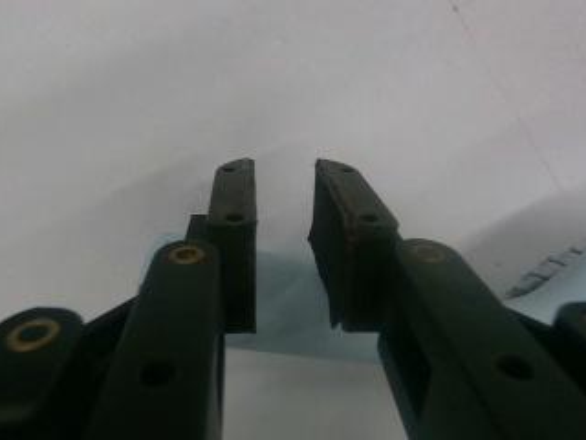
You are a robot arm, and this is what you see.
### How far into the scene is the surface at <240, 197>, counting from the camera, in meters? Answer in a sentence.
In this image, the depth of the surface at <240, 197> is roughly 0.09 meters.

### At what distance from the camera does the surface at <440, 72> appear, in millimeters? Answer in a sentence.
The depth of the surface at <440, 72> is 142 millimeters.

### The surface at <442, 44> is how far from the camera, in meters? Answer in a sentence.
The estimated depth of the surface at <442, 44> from the camera is 0.14 meters.

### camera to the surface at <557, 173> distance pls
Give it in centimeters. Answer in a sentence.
From where the picture was taken, the surface at <557, 173> is about 14 centimeters away.

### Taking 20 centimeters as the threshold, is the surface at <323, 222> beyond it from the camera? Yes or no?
no

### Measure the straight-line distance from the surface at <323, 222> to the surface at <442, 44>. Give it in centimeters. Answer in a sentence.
From the surface at <323, 222> to the surface at <442, 44> it is 8 centimeters.

